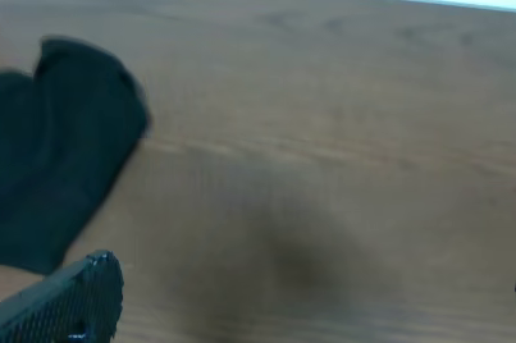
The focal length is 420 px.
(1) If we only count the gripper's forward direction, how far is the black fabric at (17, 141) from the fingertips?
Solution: I'd say 0.241 m.
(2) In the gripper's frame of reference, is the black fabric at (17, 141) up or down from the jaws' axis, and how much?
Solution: Move 0.098 m down.
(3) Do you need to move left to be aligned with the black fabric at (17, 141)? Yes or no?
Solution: yes
